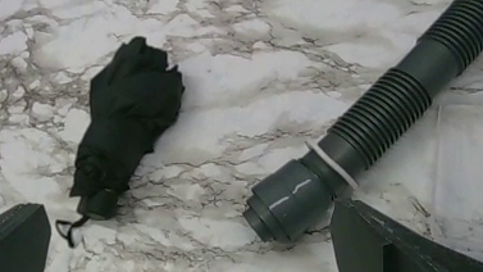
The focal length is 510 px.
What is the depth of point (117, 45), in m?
0.61
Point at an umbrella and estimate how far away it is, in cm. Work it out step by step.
Pixel: (136, 93)
Edges: (71, 195), (164, 52)
Apparent size = √((164 - 71)² + (195 - 52)²) = 171 px
Actual size ≈ 16.6 cm
Depth = focal length · actual size / apparent size = 510 · 16.6 / 171 = 49.5 cm
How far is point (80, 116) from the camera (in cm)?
57.7
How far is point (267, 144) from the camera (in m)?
0.47
